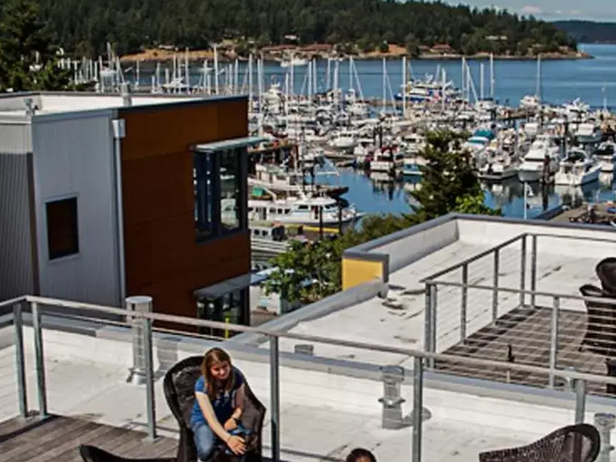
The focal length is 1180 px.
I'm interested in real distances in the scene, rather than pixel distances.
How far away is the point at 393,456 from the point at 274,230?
65.7 metres

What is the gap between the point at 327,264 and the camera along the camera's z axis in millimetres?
55858

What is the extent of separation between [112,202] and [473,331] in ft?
33.9

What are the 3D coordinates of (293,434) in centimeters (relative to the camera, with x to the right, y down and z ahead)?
(-12, 177, 1020)

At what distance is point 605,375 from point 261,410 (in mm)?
5382

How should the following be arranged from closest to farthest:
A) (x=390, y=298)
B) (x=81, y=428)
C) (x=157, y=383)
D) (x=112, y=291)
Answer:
(x=81, y=428) < (x=157, y=383) < (x=390, y=298) < (x=112, y=291)

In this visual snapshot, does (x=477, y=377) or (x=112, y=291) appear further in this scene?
(x=112, y=291)

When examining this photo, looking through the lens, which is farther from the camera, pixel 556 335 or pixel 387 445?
pixel 556 335

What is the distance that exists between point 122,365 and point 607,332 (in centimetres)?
523

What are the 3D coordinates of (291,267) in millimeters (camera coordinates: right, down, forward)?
(-768, 1748, 55663)

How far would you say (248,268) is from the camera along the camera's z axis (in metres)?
27.6

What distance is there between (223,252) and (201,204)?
1.35 metres

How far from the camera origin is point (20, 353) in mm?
9778

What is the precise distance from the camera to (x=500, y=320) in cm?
1419

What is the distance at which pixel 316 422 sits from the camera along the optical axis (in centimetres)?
1055

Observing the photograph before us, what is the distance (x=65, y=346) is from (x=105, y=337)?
538 mm

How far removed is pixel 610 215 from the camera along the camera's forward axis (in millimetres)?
78603

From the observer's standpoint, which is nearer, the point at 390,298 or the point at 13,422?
the point at 13,422

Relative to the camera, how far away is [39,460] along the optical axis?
8806 mm

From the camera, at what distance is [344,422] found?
10.5 metres

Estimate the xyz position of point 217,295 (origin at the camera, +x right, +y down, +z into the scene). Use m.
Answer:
(-1.99, 1.43, 26.26)

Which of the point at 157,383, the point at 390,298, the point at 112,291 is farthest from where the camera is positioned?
the point at 112,291

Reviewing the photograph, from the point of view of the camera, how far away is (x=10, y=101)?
25.0 metres
